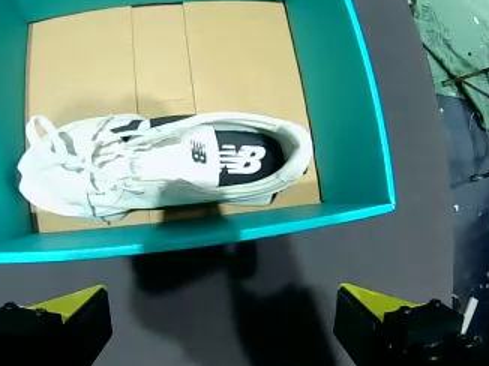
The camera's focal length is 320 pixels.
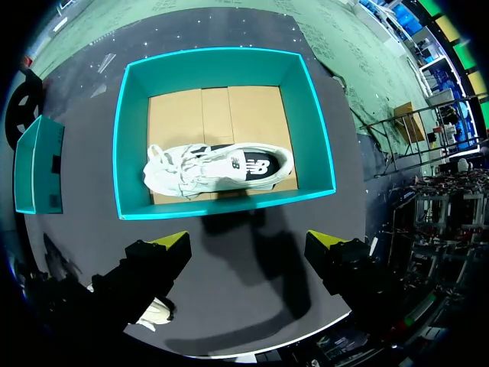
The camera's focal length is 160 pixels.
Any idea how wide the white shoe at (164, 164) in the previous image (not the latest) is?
7.4 cm.

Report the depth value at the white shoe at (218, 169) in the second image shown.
26.2 cm.

